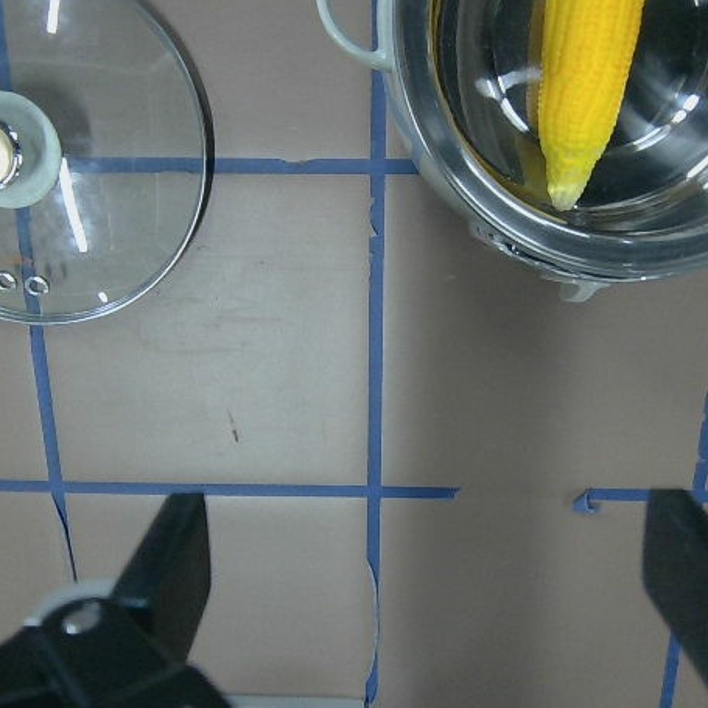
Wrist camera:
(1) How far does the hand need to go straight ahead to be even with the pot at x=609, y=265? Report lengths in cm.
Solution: 20.7 cm
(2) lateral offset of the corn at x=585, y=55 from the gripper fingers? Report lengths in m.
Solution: right by 0.086 m
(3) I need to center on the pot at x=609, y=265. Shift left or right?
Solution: right
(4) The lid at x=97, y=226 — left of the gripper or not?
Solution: yes
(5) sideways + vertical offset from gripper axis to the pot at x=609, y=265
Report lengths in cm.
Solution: right by 9.9 cm, up by 3.0 cm
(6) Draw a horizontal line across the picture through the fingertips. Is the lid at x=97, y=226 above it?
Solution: yes
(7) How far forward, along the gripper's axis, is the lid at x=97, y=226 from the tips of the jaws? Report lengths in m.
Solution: 0.340 m
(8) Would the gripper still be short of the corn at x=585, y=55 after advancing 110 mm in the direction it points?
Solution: yes
